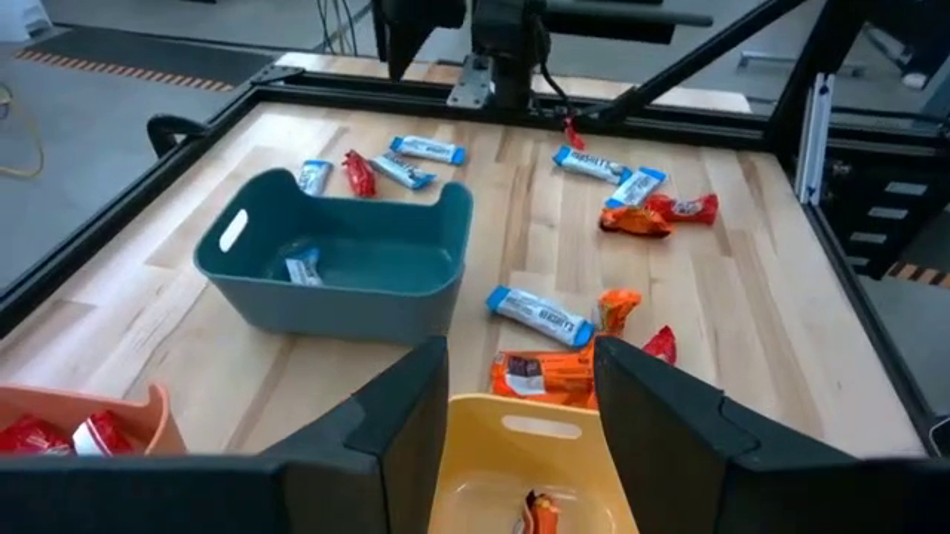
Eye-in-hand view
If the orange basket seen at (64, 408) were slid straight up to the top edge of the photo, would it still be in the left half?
yes
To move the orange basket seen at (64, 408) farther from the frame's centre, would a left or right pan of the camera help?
right
